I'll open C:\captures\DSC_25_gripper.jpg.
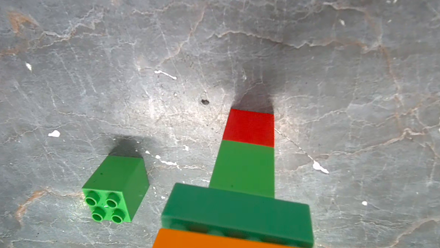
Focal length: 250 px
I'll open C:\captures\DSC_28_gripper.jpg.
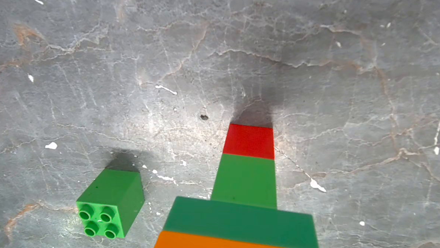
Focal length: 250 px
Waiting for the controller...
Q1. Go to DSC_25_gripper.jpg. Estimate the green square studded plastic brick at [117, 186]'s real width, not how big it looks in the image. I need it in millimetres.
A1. Around 48 millimeters

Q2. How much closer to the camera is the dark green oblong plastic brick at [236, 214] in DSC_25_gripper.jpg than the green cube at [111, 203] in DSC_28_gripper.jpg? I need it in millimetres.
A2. 75 millimeters

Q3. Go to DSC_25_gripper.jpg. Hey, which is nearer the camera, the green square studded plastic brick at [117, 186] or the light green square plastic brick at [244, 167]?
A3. The light green square plastic brick

